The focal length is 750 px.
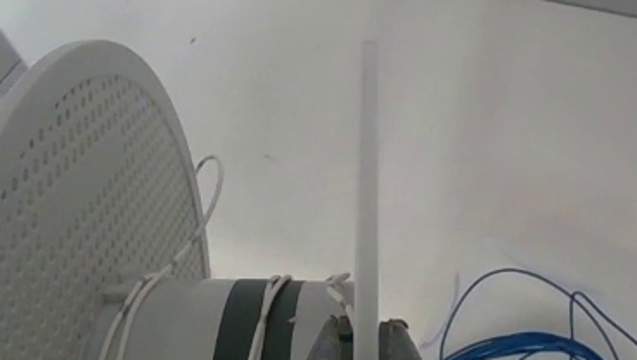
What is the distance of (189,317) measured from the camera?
0.17m

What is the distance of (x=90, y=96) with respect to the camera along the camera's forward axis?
0.17 meters

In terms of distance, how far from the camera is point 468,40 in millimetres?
555

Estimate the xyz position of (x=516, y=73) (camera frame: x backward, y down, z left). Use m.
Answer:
(-0.533, -0.076, -0.142)

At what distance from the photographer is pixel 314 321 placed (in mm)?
167

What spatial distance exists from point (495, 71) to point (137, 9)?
0.996ft

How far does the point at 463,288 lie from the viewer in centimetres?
47.4

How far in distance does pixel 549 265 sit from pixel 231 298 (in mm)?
338

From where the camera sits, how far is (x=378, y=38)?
0.57 m

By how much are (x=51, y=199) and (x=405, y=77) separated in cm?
42.7

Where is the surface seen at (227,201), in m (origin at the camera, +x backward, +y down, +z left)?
(-0.546, 0.017, 0.064)

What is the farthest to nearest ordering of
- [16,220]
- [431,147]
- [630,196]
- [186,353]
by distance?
[431,147] → [630,196] → [186,353] → [16,220]

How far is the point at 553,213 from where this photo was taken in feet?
1.58

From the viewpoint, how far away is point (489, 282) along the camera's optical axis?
471 millimetres

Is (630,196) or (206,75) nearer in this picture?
(630,196)

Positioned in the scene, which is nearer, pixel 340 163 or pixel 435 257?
pixel 435 257

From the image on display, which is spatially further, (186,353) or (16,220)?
(186,353)

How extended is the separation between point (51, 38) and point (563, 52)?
1.372ft

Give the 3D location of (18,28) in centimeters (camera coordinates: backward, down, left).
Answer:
(-67.0, -12.7, 25.5)

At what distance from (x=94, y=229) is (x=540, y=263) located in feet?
1.18

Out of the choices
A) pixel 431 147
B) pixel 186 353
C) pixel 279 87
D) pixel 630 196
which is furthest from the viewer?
pixel 279 87

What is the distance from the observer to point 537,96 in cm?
52.1

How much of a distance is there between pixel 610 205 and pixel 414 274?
13.5 centimetres
